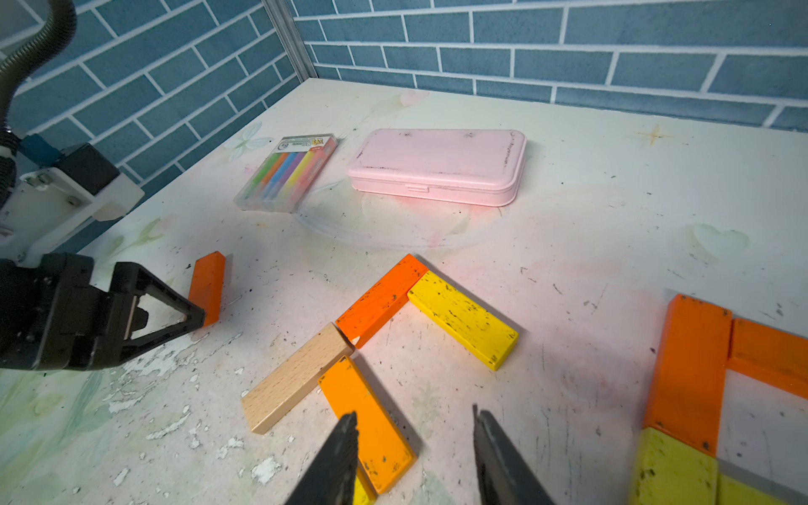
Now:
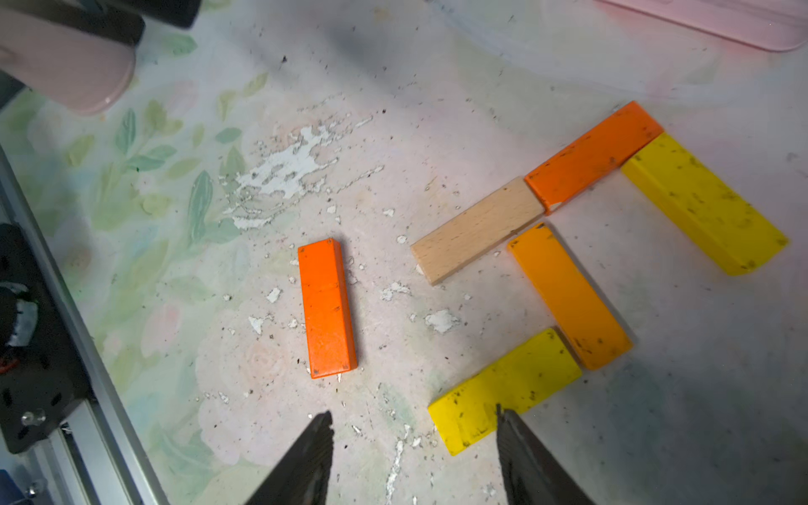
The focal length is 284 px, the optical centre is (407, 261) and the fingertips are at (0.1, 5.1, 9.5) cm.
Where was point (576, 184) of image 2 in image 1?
[370, 320]
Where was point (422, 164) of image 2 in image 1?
[271, 325]
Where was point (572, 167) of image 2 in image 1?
[367, 308]
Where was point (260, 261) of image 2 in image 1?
[119, 442]
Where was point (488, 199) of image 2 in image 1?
[306, 345]
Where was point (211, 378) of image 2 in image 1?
out of view
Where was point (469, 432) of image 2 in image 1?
out of view
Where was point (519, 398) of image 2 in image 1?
out of view
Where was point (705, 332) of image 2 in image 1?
[483, 429]
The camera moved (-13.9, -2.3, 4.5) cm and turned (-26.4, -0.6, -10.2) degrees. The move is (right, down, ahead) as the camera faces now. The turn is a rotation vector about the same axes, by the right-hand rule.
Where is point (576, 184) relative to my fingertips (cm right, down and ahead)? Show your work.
In image 1: (370, 320)
Lens distortion: small
With the camera's turn undone = (370, 320) rotated by (26.4, 0.6, 10.2) degrees = (374, 180)
Disparity in x = 374 - 576 = -202 px
Pixels from centre = 374 - 407 = -33 px
Depth = (focal length * move right - pixels from centre * move ahead) / disparity = (284 * (-13.9) - (-33) * 4.5) / (-202) = (-3947.6 - (-148.5)) / (-202) = -3799.1 / (-202) = 18.8 cm
Right of the camera: about 11.2 cm
Down from the camera: about -4.8 cm
From the fingertips = (right, down, depth) - fingertips = (11.2, -4.8, 18.8) - (0.1, 5.1, 9.5) = (11.1, -9.9, 9.3) cm
Between the fingers? no
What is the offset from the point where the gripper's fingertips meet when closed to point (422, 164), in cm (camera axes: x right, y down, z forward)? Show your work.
In image 1: (271, 325)
Lens distortion: small
With the camera's turn undone = (271, 325) rotated by (26.4, 0.6, 10.2) degrees = (274, 167)
Disparity in x = 274 - 422 = -148 px
Pixels from centre = 274 - 407 = -133 px
Depth = (focal length * move right - pixels from centre * move ahead) / disparity = (284 * (-13.9) - (-133) * 4.5) / (-148) = (-3947.6 - (-598.5)) / (-148) = -3349.1 / (-148) = 22.6 cm
Right of the camera: about 1.2 cm
Down from the camera: about -7.2 cm
From the fingertips = (right, down, depth) - fingertips = (1.2, -7.2, 22.6) - (0.1, 5.1, 9.5) = (1.1, -12.3, 13.1) cm
Between the fingers? no
